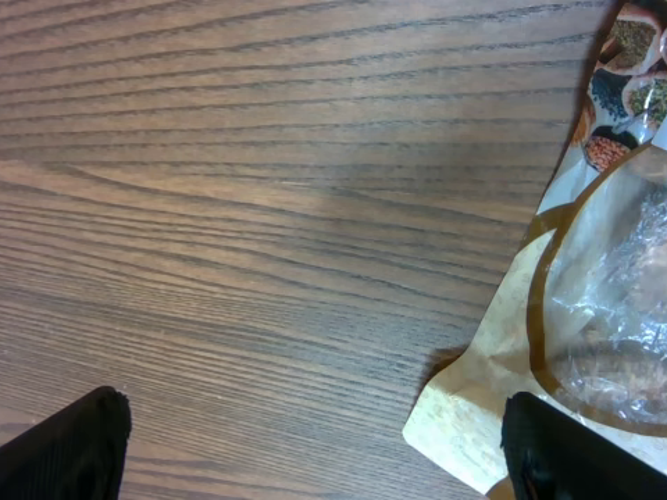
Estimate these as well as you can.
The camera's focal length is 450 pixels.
Operator: So how far away from us is the surface at x=218, y=139 in this picture (cm)? Leave out the unit.
Robot: 18.9
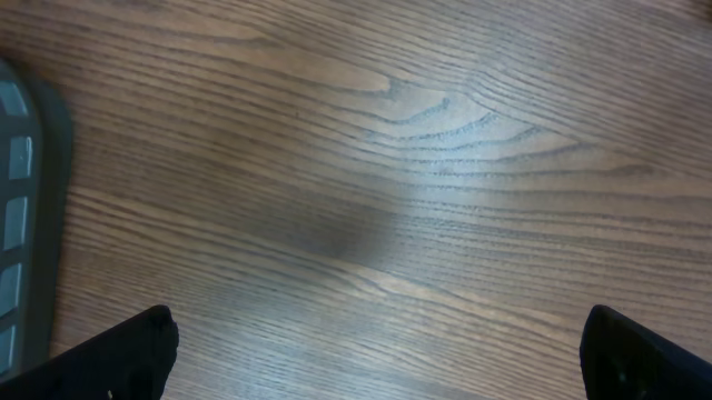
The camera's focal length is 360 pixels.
Operator: So how far away from us is the surface at x=45, y=320 in this picture (cm)? Leave out the unit.
Robot: 23.5
